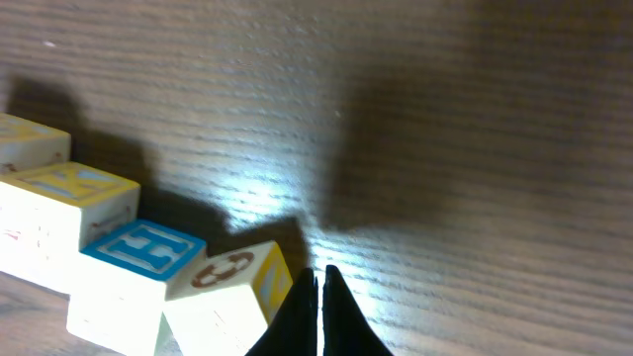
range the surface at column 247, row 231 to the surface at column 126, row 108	0.06 m
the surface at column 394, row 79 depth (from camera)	0.10 m
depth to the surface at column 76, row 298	0.10 m
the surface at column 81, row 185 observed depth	0.11 m
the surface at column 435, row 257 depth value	0.11 m
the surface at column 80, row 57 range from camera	0.11 m
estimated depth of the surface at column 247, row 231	0.12 m
